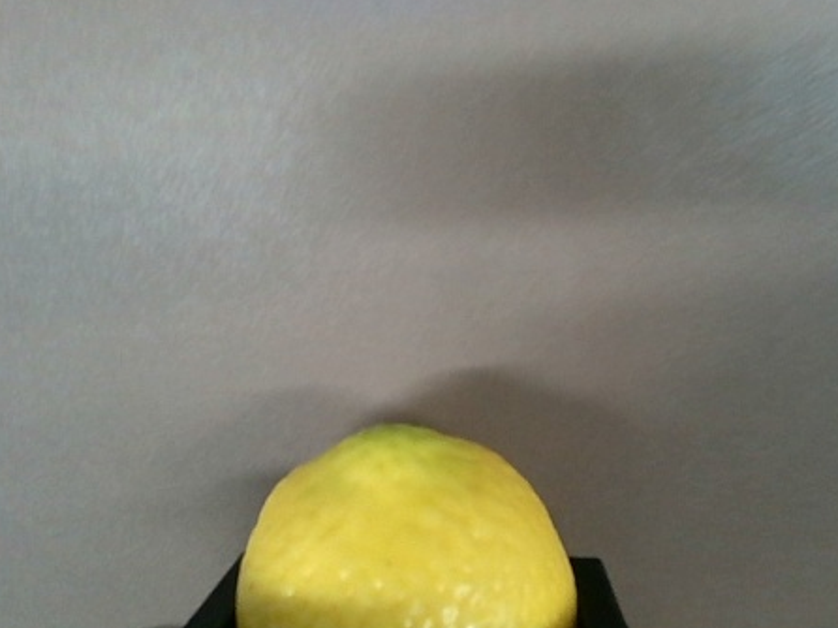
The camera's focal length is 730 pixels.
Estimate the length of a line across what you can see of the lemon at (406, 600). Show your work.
Physical span ≈ 5.8 cm
Edge pixels: (237, 600), (575, 600)
Span in pixels = 575 - 237 = 338 px
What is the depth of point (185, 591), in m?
0.176
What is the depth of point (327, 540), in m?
0.119
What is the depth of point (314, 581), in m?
0.115
